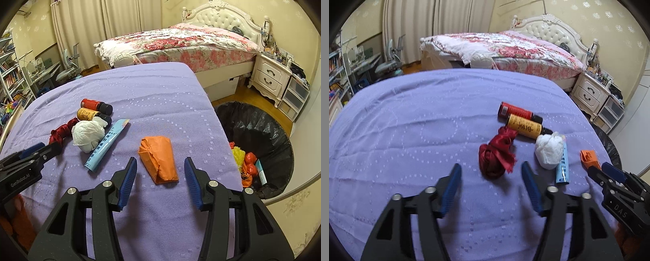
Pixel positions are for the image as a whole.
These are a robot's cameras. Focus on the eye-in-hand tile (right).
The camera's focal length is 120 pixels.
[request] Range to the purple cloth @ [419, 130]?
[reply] Roughly 15.9 cm from the viewpoint.
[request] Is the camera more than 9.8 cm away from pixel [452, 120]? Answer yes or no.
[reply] yes
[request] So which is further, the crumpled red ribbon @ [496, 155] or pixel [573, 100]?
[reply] That's pixel [573, 100].
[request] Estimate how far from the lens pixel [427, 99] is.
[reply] Its depth is about 20.8 cm.
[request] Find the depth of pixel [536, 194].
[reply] It's about 7.6 cm away.
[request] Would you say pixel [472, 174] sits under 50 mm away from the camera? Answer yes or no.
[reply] no
